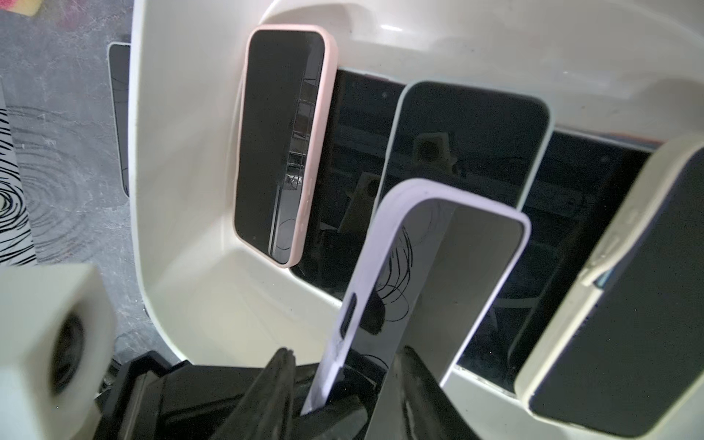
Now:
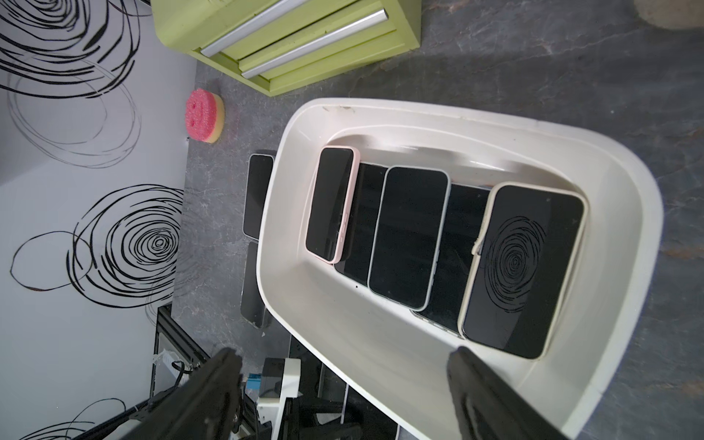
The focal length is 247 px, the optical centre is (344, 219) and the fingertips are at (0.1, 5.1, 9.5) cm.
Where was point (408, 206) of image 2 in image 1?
[446, 169]
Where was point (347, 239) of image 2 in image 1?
[312, 221]
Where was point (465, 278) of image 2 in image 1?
[537, 309]
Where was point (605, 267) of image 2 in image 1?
out of view
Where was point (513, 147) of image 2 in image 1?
out of view
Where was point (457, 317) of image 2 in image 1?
[514, 373]
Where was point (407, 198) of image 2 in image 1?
[445, 152]
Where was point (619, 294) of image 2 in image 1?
out of view
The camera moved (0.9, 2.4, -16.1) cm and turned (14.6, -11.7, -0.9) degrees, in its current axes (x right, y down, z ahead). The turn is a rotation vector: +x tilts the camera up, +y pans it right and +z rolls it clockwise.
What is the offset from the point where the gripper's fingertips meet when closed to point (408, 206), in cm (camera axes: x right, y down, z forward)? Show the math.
Match in image 1: (446, 169)
Lens distortion: small
With the camera's turn undone = (446, 169) rotated by (-14.6, 11.7, 0.9) degrees = (509, 233)
Parallax in x = 509 - 408 = 101 px
Pixels from centre = 509 - 344 = 165 px
Depth = (focal length · move right - pixels from centre · move ahead) / parallax = (247 · 0.9 - 165 · (-16.1)) / 101 = (222.3 - (-2656.5)) / 101 = 2878.8 / 101 = 28.5 cm
Right of the camera = (x - centre x) · depth / focal length = (408 - 344) · 28.5 / 247 = 7.4 cm
Down from the camera = (y - centre y) · depth / focal length = (206 - 219) · 28.5 / 247 = -1.5 cm
From the fingertips = (right, down, depth) - fingertips = (7.4, -1.5, 28.5) - (0.1, 5.1, 9.5) = (7.3, -6.6, 19.0) cm
Would closing now pinch that exact spot? no
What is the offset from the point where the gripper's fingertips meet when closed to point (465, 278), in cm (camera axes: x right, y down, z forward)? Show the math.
Match in image 1: (537, 309)
Lens distortion: small
With the camera's turn undone = (537, 309) rotated by (-14.6, 11.7, 0.9) degrees = (680, 430)
Parallax in x = 680 - 465 = 215 px
Pixels from centre = 680 - 344 = 336 px
Depth = (focal length · move right - pixels from centre · move ahead) / parallax = (247 · 0.9 - 336 · (-16.1)) / 215 = (222.3 - (-5409.6)) / 215 = 5631.9 / 215 = 26.2 cm
Right of the camera ≈ 12.8 cm
Down from the camera ≈ 5.9 cm
From the fingertips = (right, down, depth) - fingertips = (12.8, 5.9, 26.2) - (0.1, 5.1, 9.5) = (12.7, 0.8, 16.7) cm
Would closing now pinch that exact spot? no
